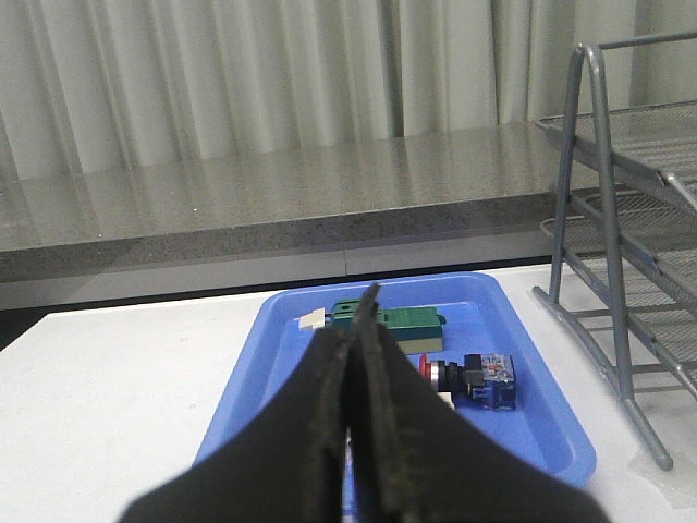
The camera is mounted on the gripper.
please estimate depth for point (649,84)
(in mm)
That's 1189 mm.
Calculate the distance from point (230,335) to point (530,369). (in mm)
Best guess: 334 mm.
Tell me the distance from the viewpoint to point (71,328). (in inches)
Close to 26.7 in.
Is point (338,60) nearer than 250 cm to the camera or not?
Yes
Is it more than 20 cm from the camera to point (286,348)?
Yes
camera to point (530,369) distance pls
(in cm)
It's 42.4 cm away.
